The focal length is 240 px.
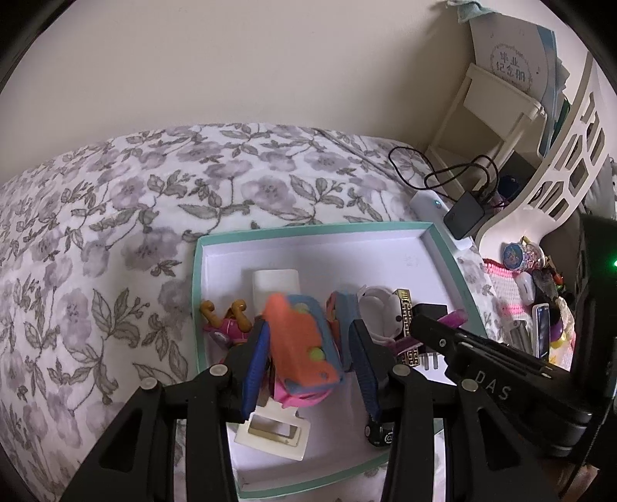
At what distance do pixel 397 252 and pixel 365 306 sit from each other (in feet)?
0.303

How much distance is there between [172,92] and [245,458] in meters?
0.559

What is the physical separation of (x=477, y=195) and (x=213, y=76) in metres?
0.481

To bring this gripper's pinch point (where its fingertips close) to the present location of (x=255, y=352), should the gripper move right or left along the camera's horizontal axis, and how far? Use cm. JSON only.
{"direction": "left", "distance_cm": 2.1}

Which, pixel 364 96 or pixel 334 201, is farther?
pixel 364 96

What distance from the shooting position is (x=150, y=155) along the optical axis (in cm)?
30.3

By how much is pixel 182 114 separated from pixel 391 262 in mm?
463

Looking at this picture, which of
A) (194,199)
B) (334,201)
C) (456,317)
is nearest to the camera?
(456,317)

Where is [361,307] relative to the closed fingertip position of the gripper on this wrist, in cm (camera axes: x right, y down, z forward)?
(5.6, 0.8, 10.4)

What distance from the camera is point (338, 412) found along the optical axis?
17.5 centimetres

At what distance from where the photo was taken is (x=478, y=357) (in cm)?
7.8

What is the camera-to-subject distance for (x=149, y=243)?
0.225 m

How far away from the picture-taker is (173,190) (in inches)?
10.61

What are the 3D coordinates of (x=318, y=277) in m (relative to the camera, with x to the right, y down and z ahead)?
(0.011, 0.012, 0.242)

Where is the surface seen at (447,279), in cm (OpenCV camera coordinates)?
(18.3, 1.8, 27.0)

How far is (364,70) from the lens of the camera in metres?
0.347

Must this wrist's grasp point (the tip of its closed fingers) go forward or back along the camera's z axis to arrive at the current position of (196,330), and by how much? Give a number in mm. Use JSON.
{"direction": "forward", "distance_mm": 37}

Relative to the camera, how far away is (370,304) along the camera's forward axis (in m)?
0.238

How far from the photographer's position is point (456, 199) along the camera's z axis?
1.353ft

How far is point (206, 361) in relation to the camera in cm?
16.5

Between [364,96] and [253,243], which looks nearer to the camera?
[253,243]

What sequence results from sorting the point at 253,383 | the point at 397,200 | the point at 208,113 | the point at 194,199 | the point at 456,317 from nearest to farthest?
the point at 253,383 < the point at 456,317 < the point at 194,199 < the point at 397,200 < the point at 208,113

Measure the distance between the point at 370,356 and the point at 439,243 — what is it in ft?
0.827

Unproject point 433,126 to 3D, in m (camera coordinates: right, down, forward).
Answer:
(0.320, -0.354, 0.463)

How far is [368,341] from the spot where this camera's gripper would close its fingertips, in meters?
0.041

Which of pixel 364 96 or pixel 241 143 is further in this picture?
pixel 364 96

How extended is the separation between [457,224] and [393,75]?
35.3 centimetres
